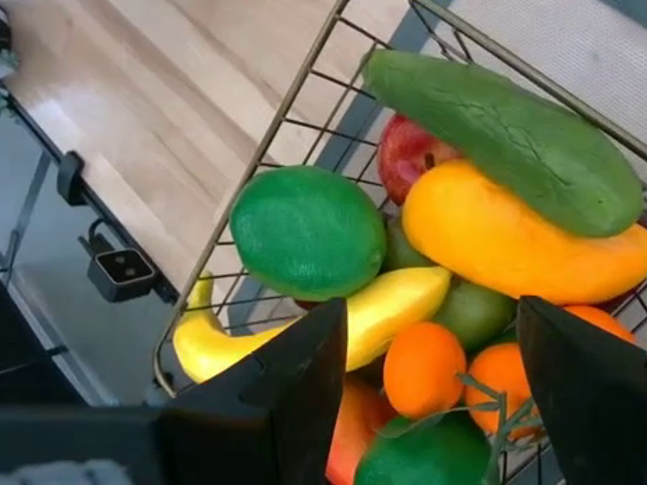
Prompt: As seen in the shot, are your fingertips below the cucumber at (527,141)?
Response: yes

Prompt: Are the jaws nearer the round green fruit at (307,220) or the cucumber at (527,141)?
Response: cucumber

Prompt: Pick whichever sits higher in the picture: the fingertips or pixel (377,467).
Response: the fingertips

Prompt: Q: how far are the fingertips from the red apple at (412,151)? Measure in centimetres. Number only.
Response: 16.1

